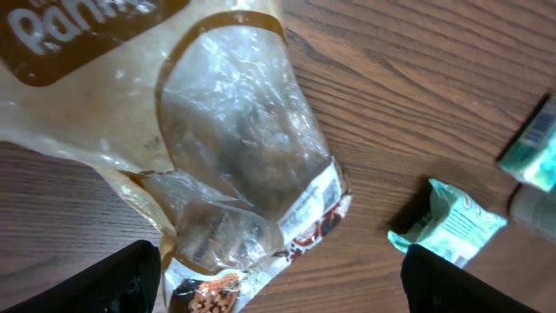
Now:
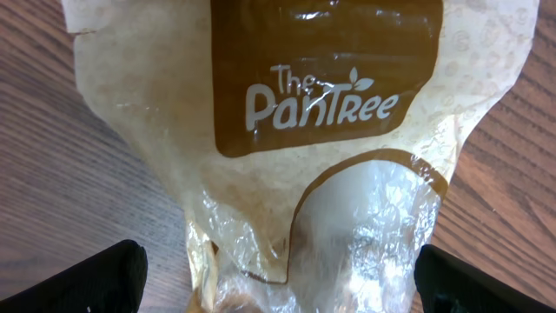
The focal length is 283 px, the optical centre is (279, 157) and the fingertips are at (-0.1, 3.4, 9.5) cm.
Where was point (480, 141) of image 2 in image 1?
[325, 17]
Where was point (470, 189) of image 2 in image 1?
[337, 63]
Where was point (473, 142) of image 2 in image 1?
[319, 20]
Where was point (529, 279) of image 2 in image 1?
[417, 128]
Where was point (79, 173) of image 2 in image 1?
out of view
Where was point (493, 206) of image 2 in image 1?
[362, 73]
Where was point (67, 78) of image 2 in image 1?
out of view
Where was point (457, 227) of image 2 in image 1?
[342, 100]
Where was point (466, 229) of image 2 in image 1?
[349, 100]
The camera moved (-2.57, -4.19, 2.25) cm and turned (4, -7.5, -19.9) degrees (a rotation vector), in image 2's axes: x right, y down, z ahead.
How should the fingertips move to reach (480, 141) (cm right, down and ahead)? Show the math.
Match in image 1: (325, 17)
Lens distortion: small
Without the rotation = (325, 17) rotated by (-4, 7.5, 19.9) degrees = (404, 66)
Parallax in x = 404 − 480 = -76 px
Pixels from centre = 404 − 279 = 125 px
Depth = (focal length × move right − pixels from centre × move ahead) ÷ parallax = (283 × (-2.57) − 125 × 2.25) ÷ (-76) = (-727.31 − 281.25) ÷ (-76) = -1008.56 ÷ (-76) = 13.3 cm
Right of the camera ≈ 9.6 cm
Down from the camera ≈ -0.8 cm
From the fingertips = (right, down, depth) − fingertips = (9.6, -0.8, 13.3) − (-0.1, 3.4, 9.5) = (9.7, -4.2, 3.8) cm
Is that point where the fingertips would close? no
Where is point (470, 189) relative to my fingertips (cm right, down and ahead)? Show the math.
Match in image 1: (337, 63)
Lens distortion: small
Without the rotation = (337, 63) rotated by (-4, 7.5, 19.9) degrees = (401, 113)
Parallax in y = 113 − 189 = -76 px
Pixels from centre = 113 − 157 = -44 px
Depth = (focal length × move down − pixels from centre × move ahead) ÷ parallax = (283 × (-4.19) − (-44) × 2.25) ÷ (-76) = (-1185.77 − (-99)) ÷ (-76) = -1086.77 ÷ (-76) = 14.3 cm
Right of the camera = (x − centre x) × depth ÷ focal length = (470 − 279) × 14.3 ÷ 283 = 9.7 cm
Down from the camera = (y − centre y) × depth ÷ focal length = (189 − 157) × 14.3 ÷ 283 = 1.6 cm
From the fingertips = (right, down, depth) − fingertips = (9.7, 1.6, 14.3) − (-0.1, 3.4, 9.5) = (9.8, -1.8, 4.8) cm
Is that point where the fingertips would close? no
